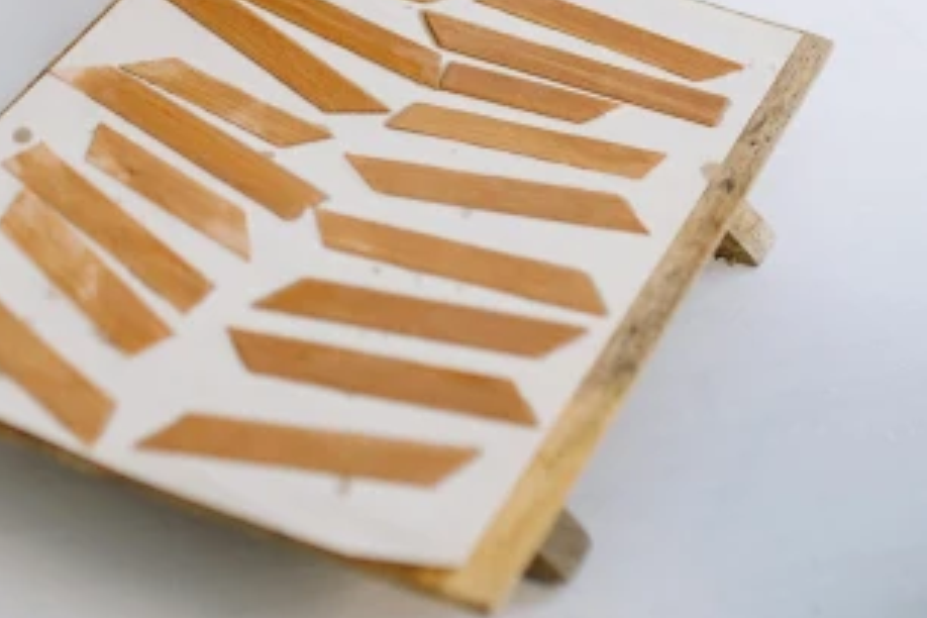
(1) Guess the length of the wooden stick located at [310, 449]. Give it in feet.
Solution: 0.4 feet
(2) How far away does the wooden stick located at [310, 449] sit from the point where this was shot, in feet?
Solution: 4.3 feet
